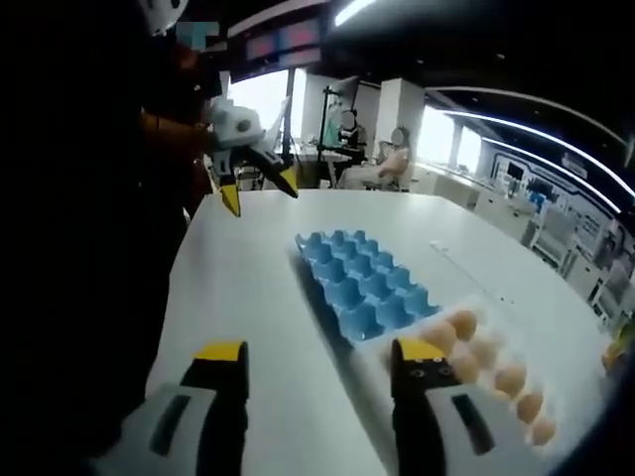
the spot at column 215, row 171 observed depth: 26.5 centimeters
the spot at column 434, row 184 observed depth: 286.4 centimeters
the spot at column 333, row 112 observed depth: 168.1 centimeters
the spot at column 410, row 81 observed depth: 312.1 centimeters
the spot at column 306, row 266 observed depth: 34.7 centimeters
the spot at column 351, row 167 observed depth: 240.4 centimeters
